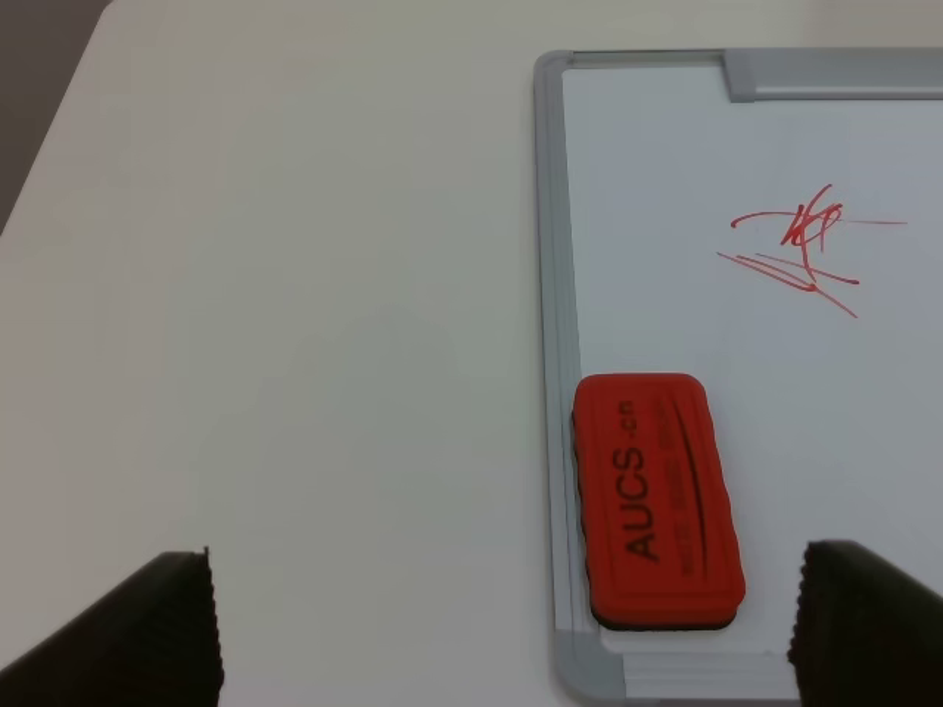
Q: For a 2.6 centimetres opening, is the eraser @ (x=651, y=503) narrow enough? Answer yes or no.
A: No.
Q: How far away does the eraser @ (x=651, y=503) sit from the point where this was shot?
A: The camera is 13.2 inches from the eraser @ (x=651, y=503).
